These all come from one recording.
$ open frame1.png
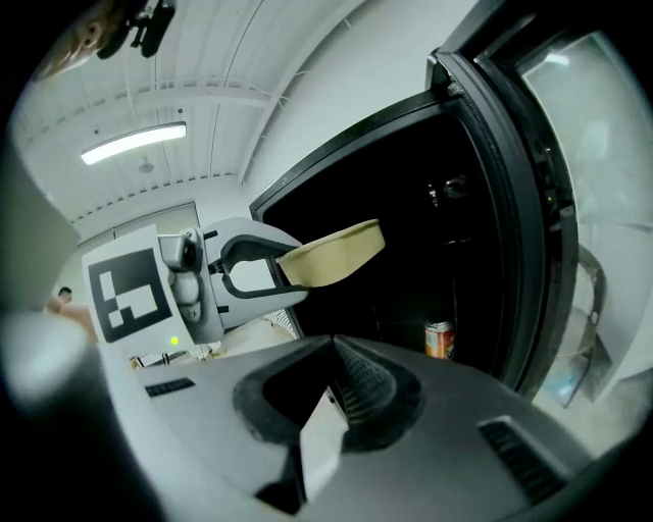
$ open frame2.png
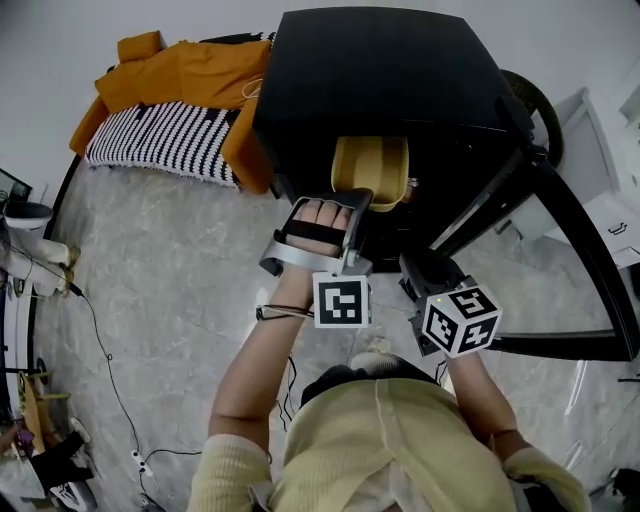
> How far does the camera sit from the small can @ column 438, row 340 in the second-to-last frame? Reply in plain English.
I'd say 244 mm.
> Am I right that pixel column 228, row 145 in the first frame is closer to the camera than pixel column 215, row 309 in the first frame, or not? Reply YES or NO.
NO
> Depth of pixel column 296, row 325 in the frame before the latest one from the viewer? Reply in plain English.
Close to 297 mm.
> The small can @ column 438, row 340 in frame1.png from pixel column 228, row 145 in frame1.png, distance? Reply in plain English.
Straight line: 3216 mm.
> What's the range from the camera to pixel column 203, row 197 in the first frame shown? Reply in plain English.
Maybe 2446 mm.
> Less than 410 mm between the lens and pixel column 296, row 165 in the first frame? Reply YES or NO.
YES
